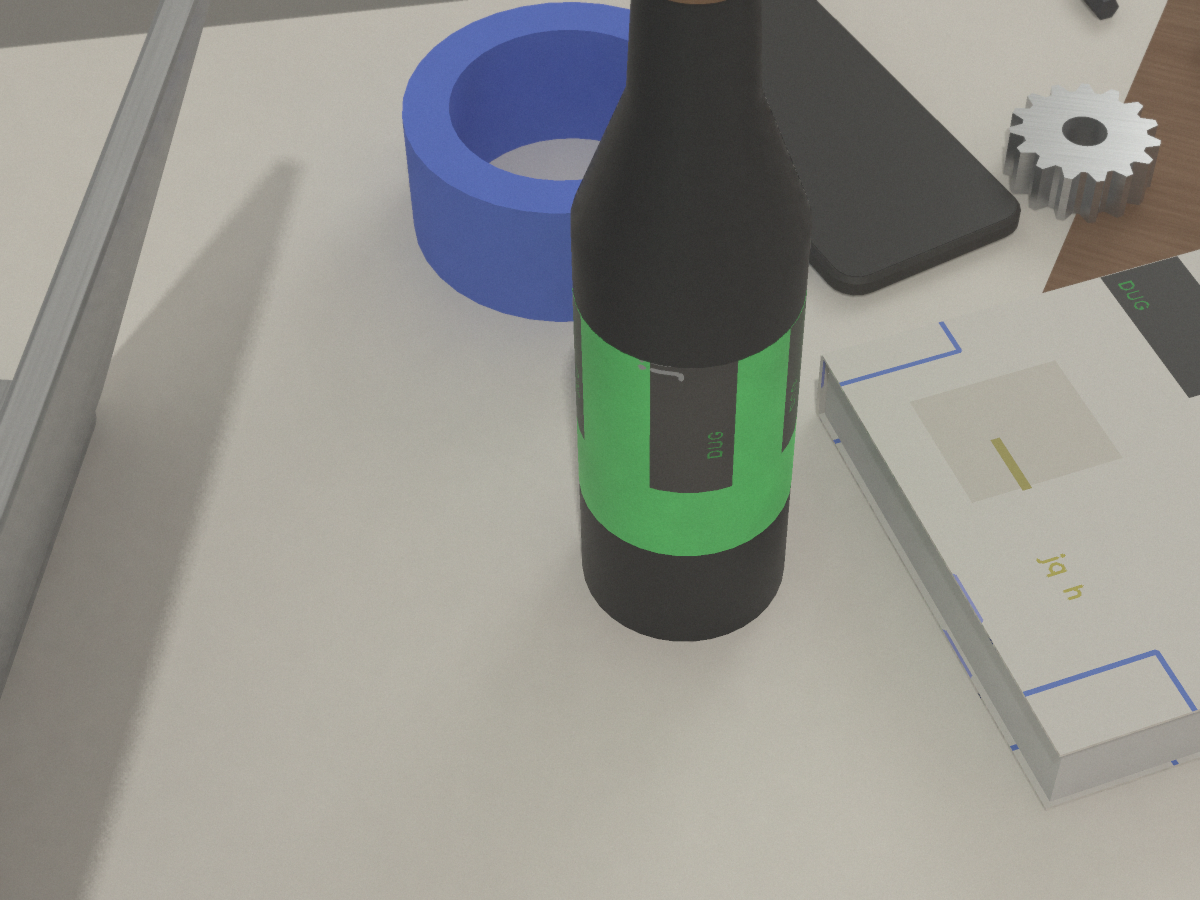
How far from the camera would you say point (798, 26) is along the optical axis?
0.785 metres

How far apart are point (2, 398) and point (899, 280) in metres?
0.291

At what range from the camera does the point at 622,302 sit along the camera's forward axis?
517mm

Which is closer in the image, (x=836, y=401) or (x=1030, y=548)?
(x=1030, y=548)

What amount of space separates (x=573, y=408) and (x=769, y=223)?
17.8 cm

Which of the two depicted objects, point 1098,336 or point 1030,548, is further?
point 1098,336

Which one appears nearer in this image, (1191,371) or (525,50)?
(1191,371)

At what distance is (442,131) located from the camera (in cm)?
68.9

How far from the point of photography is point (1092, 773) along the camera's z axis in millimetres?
572

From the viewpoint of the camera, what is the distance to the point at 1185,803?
1.889 ft

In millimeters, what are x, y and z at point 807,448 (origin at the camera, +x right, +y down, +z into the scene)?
(64, 0, 661)

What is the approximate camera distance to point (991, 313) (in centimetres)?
65.9

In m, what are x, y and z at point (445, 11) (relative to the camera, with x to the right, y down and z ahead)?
(-0.058, -0.166, 0.807)

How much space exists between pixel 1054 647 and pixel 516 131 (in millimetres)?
284

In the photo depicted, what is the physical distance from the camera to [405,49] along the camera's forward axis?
2.601ft

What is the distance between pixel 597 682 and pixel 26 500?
21.5 centimetres

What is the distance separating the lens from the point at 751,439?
55.4 centimetres
